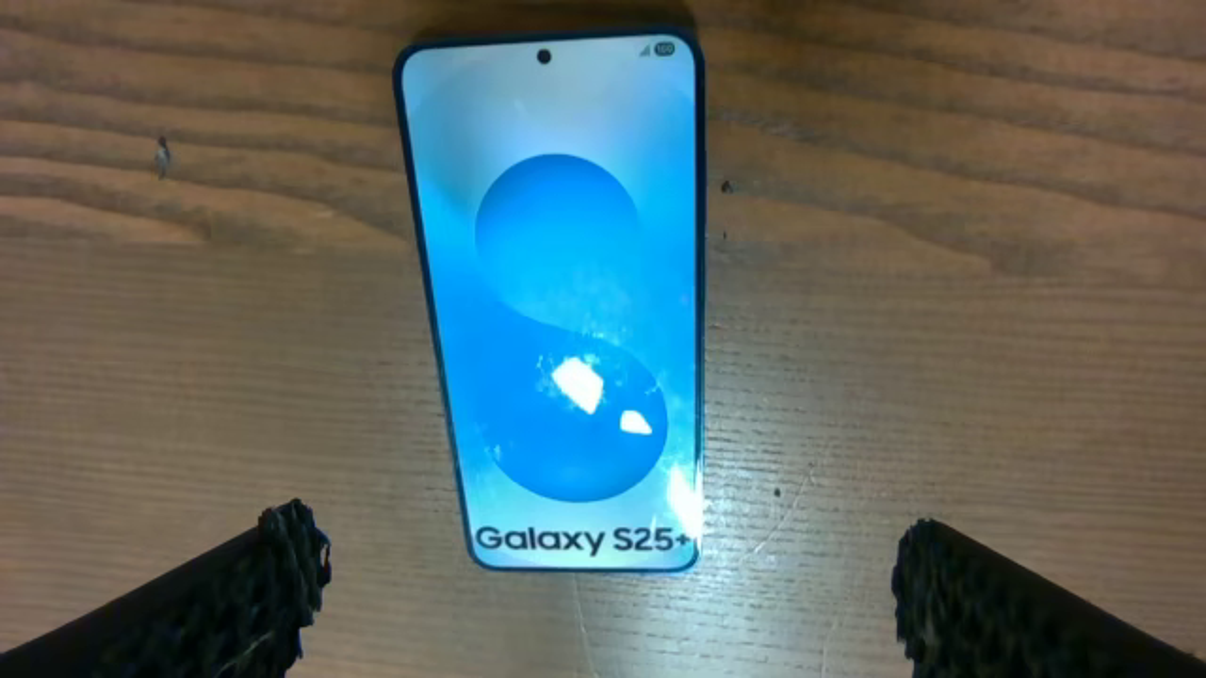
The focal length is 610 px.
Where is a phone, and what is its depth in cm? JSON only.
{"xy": [551, 121], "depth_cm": 14.9}
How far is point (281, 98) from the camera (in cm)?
15.9
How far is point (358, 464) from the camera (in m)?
0.198
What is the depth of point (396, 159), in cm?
16.3
